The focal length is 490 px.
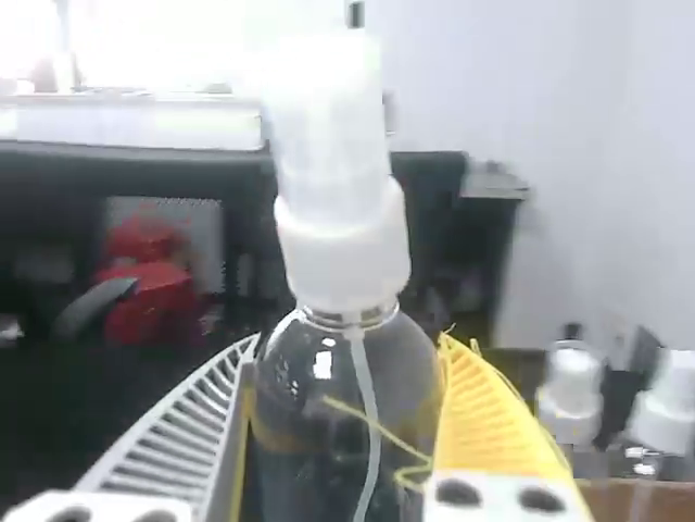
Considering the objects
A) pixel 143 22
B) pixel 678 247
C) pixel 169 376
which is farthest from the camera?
pixel 143 22

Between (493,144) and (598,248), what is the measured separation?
435 mm

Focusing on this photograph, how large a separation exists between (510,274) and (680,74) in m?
0.79

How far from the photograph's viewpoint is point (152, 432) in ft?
0.29

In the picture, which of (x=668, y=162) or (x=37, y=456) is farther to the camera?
(x=668, y=162)

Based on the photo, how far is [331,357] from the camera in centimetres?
9.9

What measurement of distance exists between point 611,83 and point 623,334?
0.66 meters

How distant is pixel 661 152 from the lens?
1.04 m

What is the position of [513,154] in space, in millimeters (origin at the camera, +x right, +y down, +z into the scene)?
(549, -308, 1518)

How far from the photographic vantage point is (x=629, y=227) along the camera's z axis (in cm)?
121.9

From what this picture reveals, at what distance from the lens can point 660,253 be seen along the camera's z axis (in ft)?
3.55

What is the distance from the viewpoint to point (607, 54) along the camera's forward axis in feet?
4.21

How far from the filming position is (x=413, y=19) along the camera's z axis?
4.922ft

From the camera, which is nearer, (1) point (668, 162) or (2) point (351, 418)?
(2) point (351, 418)

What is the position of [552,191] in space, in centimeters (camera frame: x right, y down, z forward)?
(64.8, -18.8, 147.1)

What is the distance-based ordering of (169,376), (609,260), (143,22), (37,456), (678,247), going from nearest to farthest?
1. (37,456)
2. (169,376)
3. (678,247)
4. (609,260)
5. (143,22)

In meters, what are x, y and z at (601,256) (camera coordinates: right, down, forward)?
(0.745, 0.001, 1.385)

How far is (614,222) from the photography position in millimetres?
1293

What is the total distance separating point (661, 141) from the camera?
1.04 m

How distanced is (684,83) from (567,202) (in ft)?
1.76

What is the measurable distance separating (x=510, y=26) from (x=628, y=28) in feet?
1.10

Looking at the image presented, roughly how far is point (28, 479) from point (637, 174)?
4.186ft

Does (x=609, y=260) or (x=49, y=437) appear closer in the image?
(x=49, y=437)
